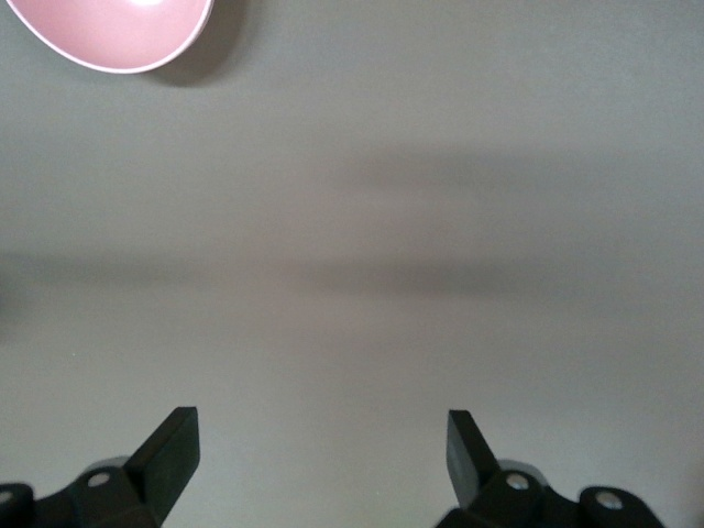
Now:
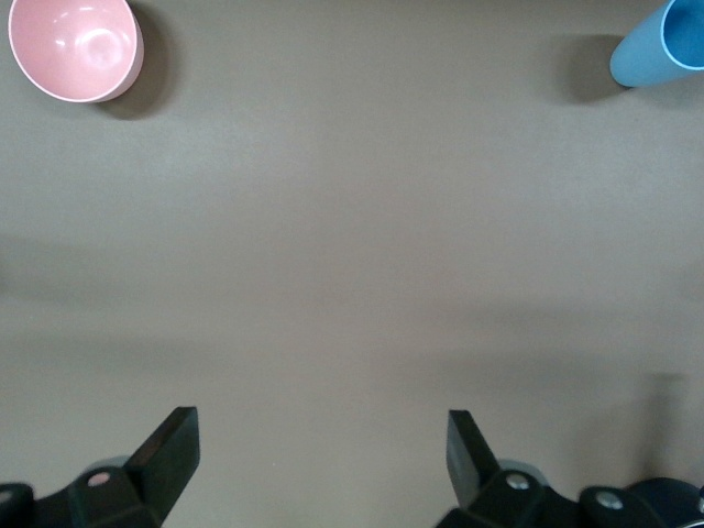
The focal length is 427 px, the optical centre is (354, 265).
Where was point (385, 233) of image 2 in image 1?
[547, 251]
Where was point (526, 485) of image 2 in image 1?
on the gripper
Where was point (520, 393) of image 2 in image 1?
[666, 419]
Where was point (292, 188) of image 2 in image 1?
[430, 192]
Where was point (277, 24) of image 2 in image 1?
out of view
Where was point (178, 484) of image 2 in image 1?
on the gripper
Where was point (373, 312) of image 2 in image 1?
[515, 342]
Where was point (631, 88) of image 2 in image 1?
out of view
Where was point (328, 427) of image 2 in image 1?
[444, 458]
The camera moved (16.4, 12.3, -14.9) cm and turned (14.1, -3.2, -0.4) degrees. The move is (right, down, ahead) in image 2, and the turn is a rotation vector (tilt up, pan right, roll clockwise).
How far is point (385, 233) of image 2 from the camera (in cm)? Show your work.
Match in image 1: (547, 251)
Lens distortion: small
Corrected for the turn = (547, 251) rotated by (-14.1, 3.2, 0.4) degrees = (581, 360)
Parallax in x = 581 - 385 = 196 px
Pixels from centre = 581 - 354 = 227 px
Depth = (focal length · move right - pixels from centre · move ahead) / parallax = (427 · 16.4 - 227 · (-14.9)) / 196 = (7002.8 - (-3382.3)) / 196 = 10385.1 / 196 = 53.0 cm
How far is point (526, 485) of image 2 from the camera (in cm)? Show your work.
Match in image 1: it moves with the camera, so can't triangulate
Depth by eye ≈ 10.2 cm
